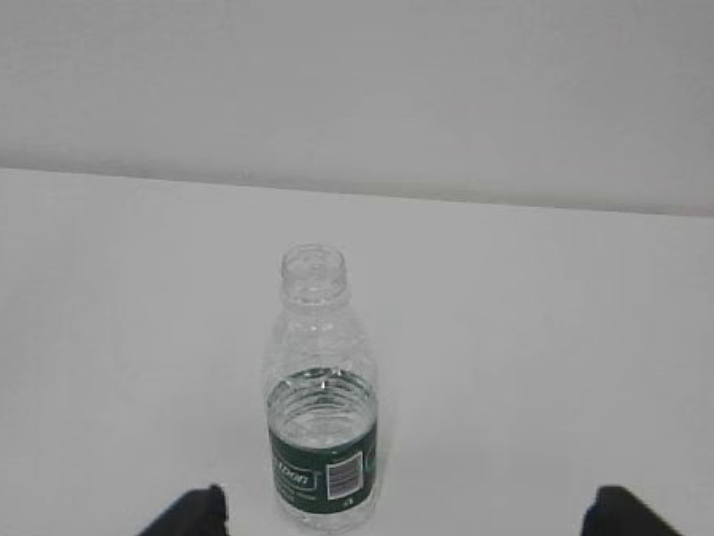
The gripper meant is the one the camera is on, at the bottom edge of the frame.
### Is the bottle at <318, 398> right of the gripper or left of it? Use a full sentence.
To line up with the bottle at <318, 398>, the gripper must shift left.

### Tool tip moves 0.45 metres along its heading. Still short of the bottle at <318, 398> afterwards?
No.

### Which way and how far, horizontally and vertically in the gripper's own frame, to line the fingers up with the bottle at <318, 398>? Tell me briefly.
It's 0.035 metres left and 0.104 metres down.

